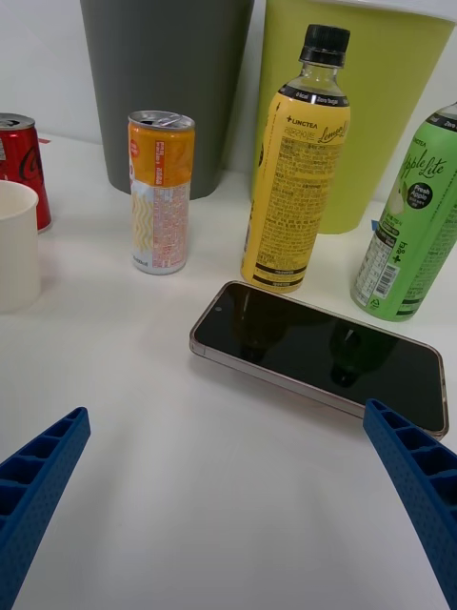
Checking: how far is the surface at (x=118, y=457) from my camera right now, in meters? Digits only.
0.210

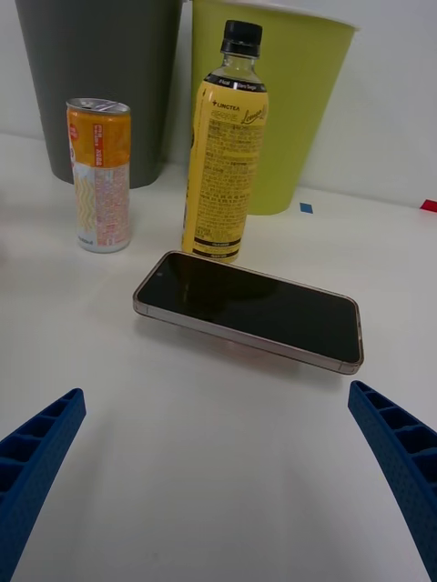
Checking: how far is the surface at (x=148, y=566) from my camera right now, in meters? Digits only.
0.157

